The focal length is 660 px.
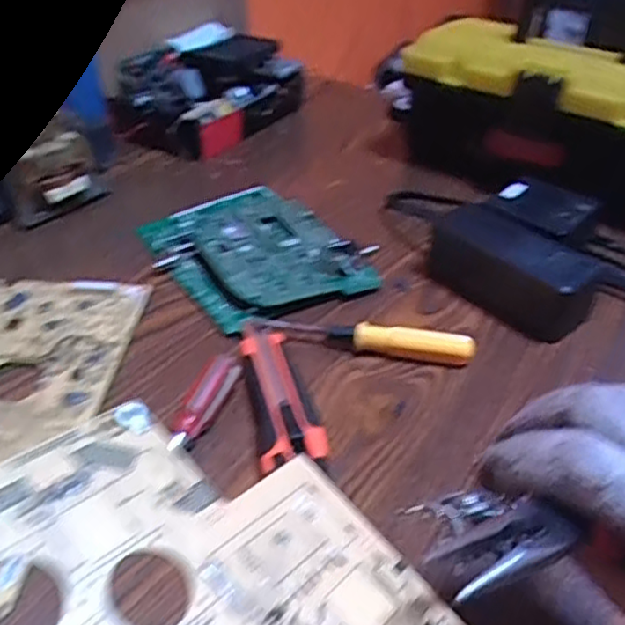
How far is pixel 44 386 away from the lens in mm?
446

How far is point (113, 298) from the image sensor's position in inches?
20.68

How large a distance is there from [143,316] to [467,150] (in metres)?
0.36

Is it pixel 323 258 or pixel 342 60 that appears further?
pixel 342 60

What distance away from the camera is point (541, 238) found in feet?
1.69

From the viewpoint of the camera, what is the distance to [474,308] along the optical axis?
1.697 ft

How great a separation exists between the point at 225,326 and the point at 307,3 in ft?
4.59

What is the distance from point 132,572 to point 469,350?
1.064 feet

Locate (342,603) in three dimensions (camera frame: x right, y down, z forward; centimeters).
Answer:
(0.9, 9.0, 20.4)

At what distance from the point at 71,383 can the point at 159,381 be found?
0.192ft

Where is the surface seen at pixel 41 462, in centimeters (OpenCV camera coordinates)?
(-8.2, 4.5, 20.0)

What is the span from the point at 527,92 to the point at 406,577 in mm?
494

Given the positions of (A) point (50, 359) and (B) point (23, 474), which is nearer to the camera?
(B) point (23, 474)

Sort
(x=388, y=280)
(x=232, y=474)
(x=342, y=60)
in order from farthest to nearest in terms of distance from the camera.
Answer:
(x=342, y=60)
(x=388, y=280)
(x=232, y=474)

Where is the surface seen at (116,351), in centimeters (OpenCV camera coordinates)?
(-14.1, 2.8, 47.5)

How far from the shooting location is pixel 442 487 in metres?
0.39

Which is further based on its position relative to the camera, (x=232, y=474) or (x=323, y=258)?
(x=323, y=258)

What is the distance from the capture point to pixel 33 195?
2.003 feet

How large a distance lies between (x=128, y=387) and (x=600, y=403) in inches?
12.51

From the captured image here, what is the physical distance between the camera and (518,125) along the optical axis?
0.61 m

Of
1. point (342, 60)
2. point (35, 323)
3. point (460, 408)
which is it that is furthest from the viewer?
point (342, 60)

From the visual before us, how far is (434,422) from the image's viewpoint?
1.410 ft

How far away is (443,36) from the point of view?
0.65 metres
